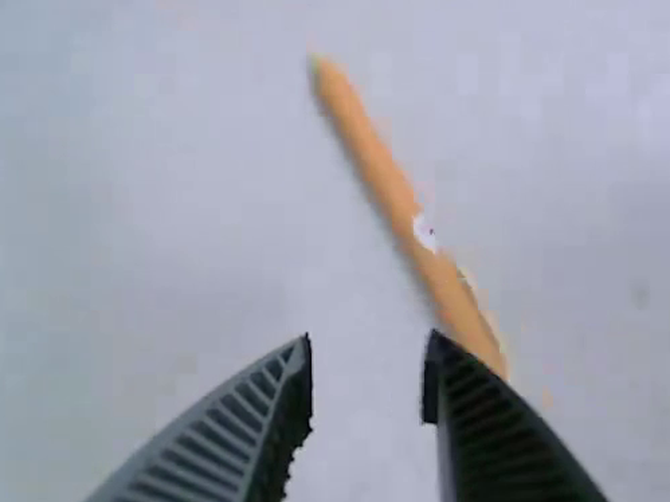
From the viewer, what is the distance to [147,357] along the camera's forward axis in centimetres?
23.4

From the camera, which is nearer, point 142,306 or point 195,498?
point 195,498

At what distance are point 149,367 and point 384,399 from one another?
91 mm

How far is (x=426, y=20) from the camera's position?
0.641 ft

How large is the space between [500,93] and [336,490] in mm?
147

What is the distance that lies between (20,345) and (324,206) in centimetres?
13.9

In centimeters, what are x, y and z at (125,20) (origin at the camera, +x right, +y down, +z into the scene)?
(-7.7, -8.5, 22.5)

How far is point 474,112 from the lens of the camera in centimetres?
19.4

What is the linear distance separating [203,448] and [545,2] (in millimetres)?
162

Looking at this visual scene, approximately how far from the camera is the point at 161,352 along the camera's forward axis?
0.232 meters

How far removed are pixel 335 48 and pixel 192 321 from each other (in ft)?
0.363

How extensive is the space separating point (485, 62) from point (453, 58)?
0.010 m

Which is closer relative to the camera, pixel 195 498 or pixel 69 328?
pixel 195 498

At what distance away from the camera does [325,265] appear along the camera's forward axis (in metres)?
0.212

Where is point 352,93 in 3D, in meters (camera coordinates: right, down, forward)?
(0.006, -0.053, 0.204)

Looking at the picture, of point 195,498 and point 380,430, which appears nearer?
point 195,498

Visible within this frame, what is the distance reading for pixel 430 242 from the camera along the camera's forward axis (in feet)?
0.658

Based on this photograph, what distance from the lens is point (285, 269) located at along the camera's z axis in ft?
0.711

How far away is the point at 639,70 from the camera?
0.591ft

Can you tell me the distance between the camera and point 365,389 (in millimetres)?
212

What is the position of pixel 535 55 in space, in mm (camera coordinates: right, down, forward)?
(62, -61, 187)
